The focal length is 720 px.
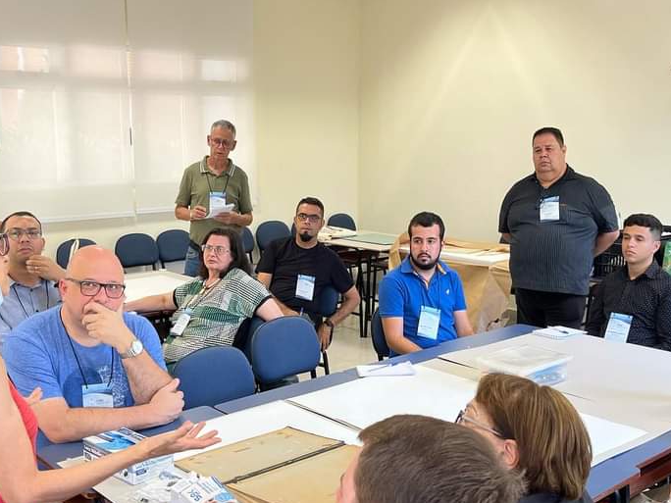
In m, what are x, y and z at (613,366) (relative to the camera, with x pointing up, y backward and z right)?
(-0.47, -2.97, 1.13)

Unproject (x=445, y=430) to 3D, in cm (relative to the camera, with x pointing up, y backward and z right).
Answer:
(-25, -101, 15)

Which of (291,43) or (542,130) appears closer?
(542,130)

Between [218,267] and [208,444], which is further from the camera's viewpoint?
[218,267]

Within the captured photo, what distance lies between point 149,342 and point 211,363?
0.41 m

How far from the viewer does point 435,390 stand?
8.51 feet

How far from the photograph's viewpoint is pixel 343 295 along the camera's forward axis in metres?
4.61

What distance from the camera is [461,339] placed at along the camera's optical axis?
342 centimetres

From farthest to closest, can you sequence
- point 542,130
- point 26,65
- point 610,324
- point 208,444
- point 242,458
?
point 26,65
point 542,130
point 610,324
point 242,458
point 208,444

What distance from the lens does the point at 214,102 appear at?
7250 mm

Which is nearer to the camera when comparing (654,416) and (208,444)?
(208,444)

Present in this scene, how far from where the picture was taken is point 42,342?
2.19m

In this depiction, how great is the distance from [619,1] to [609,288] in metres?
3.55

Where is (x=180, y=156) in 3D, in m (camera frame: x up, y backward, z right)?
(0.93, -7.07, -1.52)

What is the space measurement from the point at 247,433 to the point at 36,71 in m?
4.97

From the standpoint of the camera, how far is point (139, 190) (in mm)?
6834

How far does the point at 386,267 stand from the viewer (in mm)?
7406

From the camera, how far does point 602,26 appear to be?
20.7 feet

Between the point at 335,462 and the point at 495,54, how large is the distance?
19.4ft

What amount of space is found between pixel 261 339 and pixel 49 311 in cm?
114

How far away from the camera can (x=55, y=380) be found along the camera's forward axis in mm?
2159

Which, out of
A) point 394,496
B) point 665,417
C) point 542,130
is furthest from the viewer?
point 542,130

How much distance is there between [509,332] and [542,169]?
1192mm
